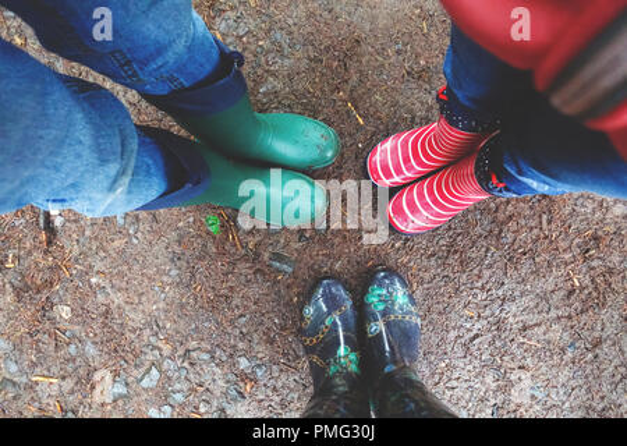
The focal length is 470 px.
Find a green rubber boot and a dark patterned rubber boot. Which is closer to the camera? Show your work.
Green rubber boot: pixel (247, 126), depth ≈ 59.0 cm
Dark patterned rubber boot: pixel (333, 353), depth ≈ 67.6 cm
Depths: 59.0 < 67.6
Closer: green rubber boot
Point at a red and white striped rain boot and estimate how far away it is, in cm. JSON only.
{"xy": [424, 148], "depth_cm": 67.4}
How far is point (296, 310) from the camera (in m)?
0.755
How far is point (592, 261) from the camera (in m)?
0.755
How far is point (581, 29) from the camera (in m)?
0.309
